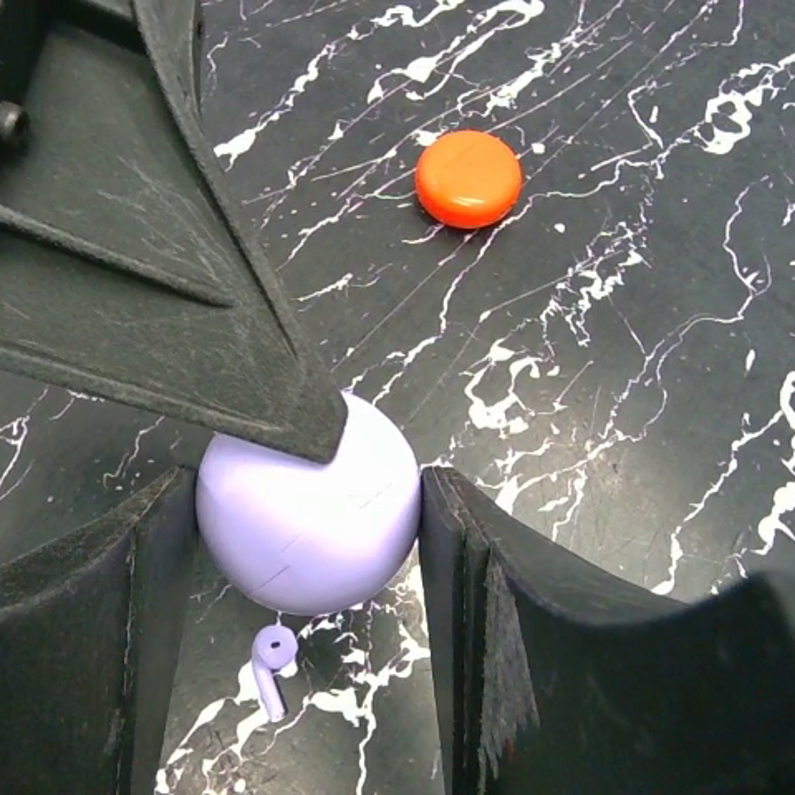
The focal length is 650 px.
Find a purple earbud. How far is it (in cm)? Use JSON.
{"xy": [274, 650], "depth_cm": 23.6}
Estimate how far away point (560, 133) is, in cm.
33.1
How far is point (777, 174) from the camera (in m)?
0.316
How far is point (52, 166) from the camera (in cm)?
11.6
